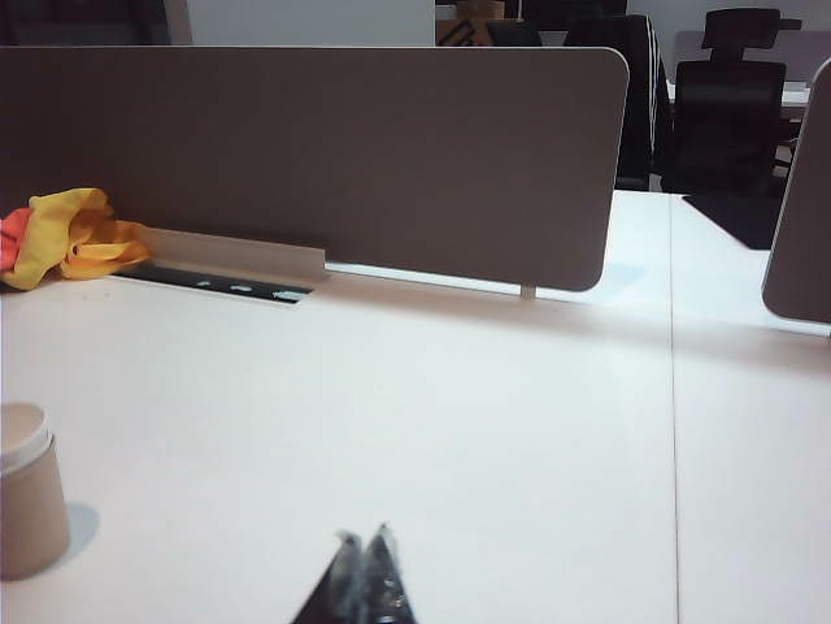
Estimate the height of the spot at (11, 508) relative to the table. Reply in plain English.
It's 6.8 centimetres up.

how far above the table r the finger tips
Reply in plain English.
I'd estimate 28.6 centimetres.

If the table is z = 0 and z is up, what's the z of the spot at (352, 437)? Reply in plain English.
Its height is 0.0 centimetres.

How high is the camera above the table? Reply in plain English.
The camera is at 36.1 centimetres.

